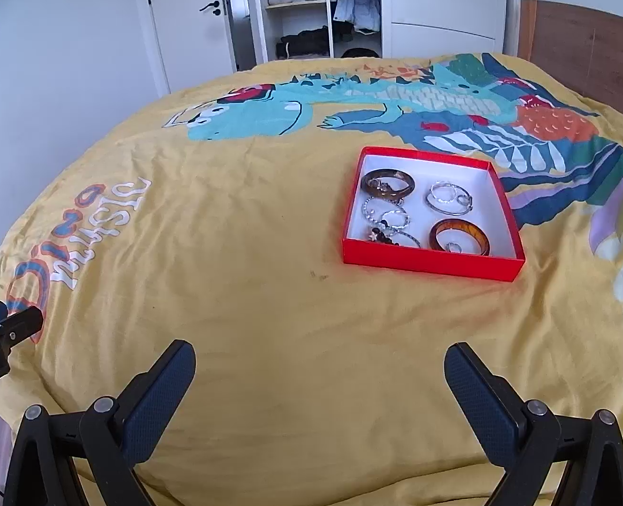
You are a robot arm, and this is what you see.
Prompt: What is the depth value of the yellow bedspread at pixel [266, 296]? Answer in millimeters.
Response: about 293 millimeters

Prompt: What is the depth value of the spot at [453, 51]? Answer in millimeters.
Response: about 1225 millimeters

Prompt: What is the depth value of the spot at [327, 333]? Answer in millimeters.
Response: about 259 millimeters

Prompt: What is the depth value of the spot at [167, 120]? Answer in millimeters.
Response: about 782 millimeters

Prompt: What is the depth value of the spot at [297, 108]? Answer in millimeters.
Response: about 676 millimeters

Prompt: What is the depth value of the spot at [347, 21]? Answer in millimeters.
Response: about 1239 millimeters

